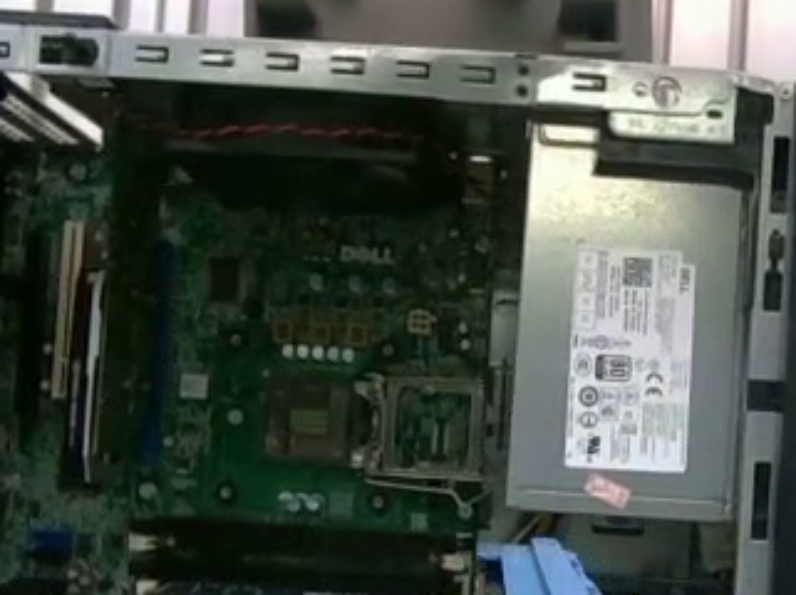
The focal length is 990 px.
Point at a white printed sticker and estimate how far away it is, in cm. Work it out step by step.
Position in the image: (631, 368)
Endpoints: (626, 468), (635, 248)
Apparent size = sqrt((635 - 626)^2 + (468 - 248)^2) = 220 px
Actual size: about 7.7 cm
Depth = focal length * actual size / apparent size = 990 * 7.7 / 220 = 34.6 cm
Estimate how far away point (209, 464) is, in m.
0.48
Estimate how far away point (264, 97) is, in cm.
33.6
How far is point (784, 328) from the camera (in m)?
0.34
